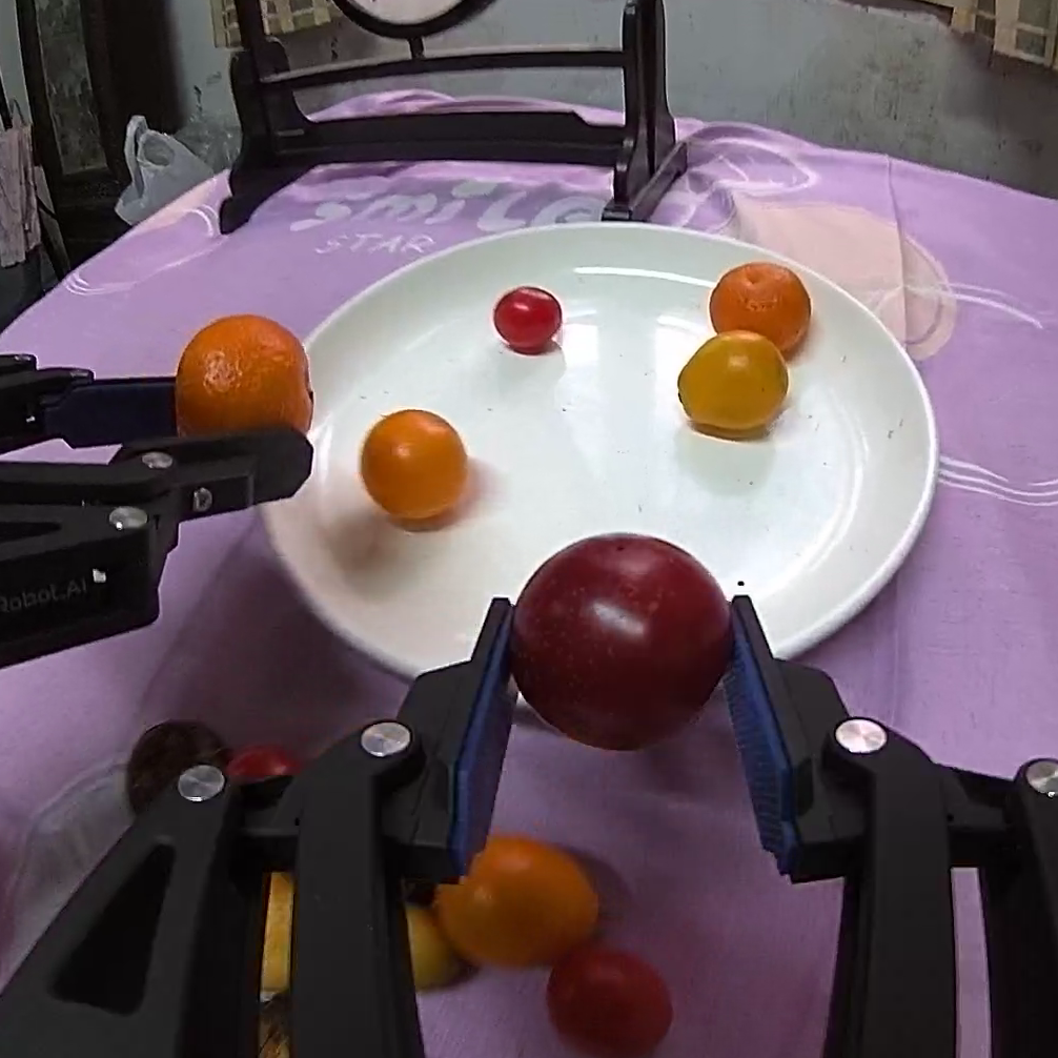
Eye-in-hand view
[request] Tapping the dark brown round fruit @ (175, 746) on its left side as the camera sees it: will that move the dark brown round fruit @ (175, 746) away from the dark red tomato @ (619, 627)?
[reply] No.
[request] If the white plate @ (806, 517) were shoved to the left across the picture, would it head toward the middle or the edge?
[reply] The middle.
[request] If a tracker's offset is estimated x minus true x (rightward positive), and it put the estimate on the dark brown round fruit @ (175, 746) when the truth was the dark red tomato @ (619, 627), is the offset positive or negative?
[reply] Negative.
